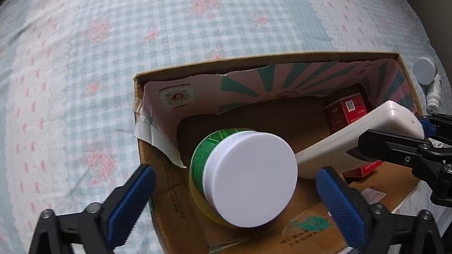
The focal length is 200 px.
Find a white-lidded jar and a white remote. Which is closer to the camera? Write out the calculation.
White-lidded jar: at (245, 172), depth ≈ 13.8 cm
White remote: at (391, 117), depth ≈ 10.8 cm
Depths: 10.8 < 13.8
Closer: white remote
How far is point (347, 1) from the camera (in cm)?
35.8
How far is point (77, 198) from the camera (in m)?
0.17
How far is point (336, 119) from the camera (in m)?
0.24
